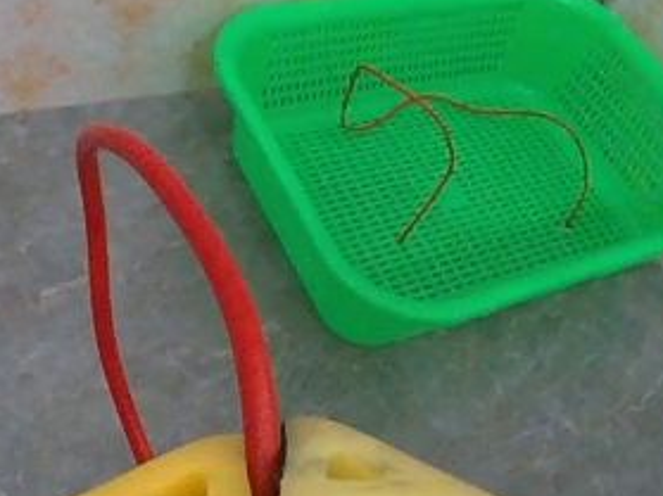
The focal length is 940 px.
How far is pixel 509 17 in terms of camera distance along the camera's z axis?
786 mm

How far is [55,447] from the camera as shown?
0.53 m

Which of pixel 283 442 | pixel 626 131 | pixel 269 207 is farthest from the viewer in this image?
pixel 626 131

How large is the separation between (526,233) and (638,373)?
12.7cm

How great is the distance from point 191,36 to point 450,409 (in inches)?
12.52

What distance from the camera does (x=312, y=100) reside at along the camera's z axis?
0.72 m

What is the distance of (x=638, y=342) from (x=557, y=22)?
27.5cm

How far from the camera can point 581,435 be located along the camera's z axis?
64.7 cm

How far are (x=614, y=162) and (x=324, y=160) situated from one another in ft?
0.83

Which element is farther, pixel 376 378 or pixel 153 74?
pixel 153 74

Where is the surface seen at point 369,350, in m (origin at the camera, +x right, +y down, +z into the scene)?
(0.024, 0.065, 0.631)

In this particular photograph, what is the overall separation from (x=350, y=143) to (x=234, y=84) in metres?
0.16

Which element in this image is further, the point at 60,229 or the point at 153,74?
the point at 153,74

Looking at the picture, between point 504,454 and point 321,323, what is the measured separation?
0.462 ft

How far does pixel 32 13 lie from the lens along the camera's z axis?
1.925 feet

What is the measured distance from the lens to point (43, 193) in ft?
2.03

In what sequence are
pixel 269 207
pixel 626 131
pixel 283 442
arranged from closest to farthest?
1. pixel 283 442
2. pixel 269 207
3. pixel 626 131

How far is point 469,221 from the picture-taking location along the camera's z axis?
72.2 centimetres

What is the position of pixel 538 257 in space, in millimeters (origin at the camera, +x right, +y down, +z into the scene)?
(155, 5, 723)

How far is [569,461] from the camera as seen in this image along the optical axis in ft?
2.08

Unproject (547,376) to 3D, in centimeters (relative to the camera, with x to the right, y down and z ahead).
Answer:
(14.7, 8.6, 66.7)

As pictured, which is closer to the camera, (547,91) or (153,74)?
(153,74)

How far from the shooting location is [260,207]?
2.202 feet
